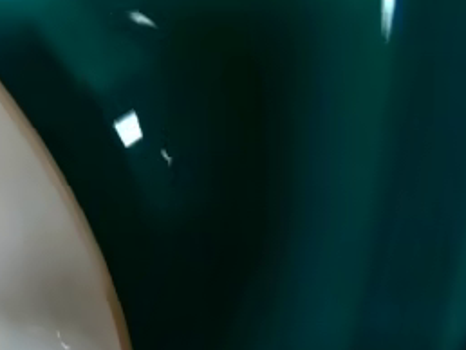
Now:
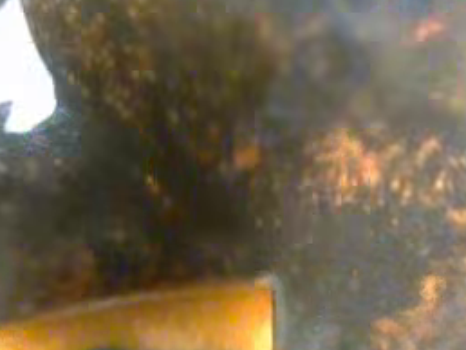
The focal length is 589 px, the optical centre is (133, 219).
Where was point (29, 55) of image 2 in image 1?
out of view
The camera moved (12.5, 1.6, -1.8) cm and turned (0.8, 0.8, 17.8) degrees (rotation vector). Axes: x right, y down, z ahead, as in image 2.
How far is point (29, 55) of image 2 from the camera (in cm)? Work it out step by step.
Same point in image 1: out of view, so can't triangulate
Depth ≈ 10.5 cm
